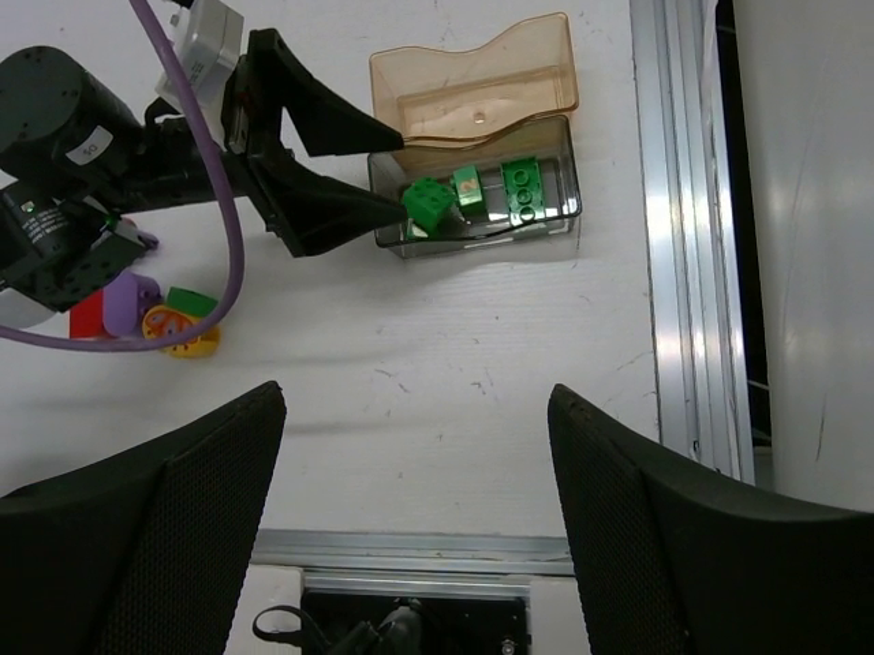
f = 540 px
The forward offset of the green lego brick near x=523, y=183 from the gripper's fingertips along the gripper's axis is 12 inches.
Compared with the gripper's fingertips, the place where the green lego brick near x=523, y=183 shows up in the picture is higher.
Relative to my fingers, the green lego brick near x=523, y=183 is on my right.
